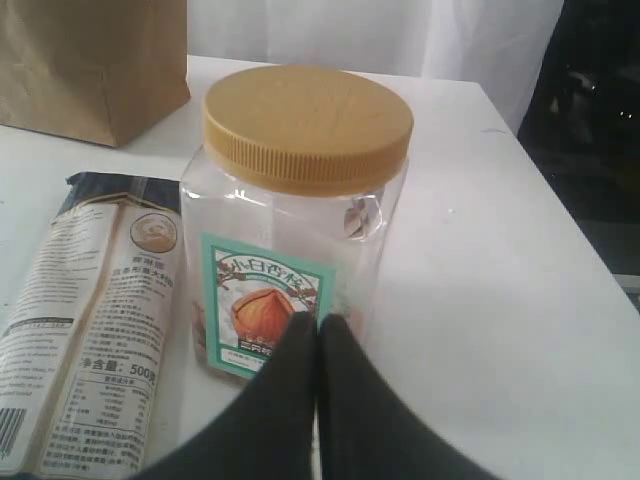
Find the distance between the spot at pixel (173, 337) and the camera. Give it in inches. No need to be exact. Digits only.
12

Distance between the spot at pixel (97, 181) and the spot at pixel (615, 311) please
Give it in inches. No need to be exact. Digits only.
16

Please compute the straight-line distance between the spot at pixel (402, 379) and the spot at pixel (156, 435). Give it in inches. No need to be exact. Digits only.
6

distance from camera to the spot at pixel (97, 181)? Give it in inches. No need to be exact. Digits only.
15

